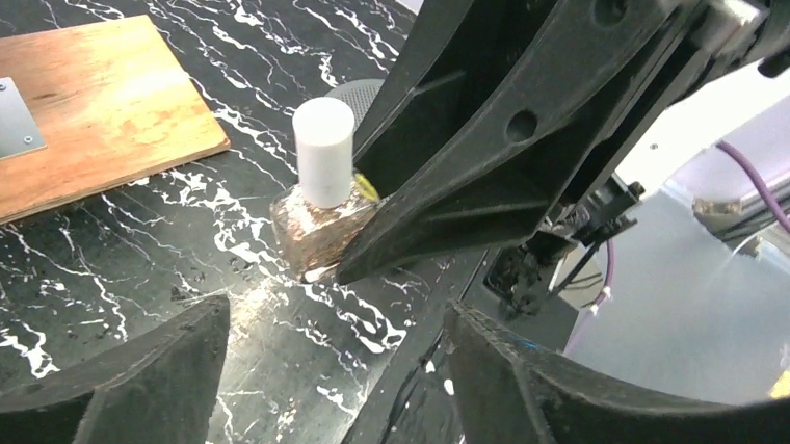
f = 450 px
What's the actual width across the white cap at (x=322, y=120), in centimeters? About 1.4 cm.
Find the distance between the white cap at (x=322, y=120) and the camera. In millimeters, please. About 113 mm.
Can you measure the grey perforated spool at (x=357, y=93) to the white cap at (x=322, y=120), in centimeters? About 42.1 cm.
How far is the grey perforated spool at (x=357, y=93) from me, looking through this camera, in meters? About 0.507 m.
